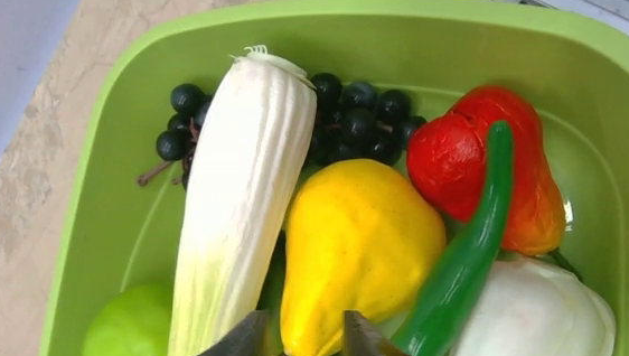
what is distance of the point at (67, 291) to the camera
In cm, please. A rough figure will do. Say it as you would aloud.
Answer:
Twenty-seven centimetres
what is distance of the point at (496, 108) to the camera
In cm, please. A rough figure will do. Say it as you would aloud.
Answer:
Nineteen centimetres
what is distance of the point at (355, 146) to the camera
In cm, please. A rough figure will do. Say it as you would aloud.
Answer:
Twenty-five centimetres
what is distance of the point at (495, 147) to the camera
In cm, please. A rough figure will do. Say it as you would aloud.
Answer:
Eighteen centimetres
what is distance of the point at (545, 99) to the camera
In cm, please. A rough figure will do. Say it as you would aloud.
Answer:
Twenty centimetres
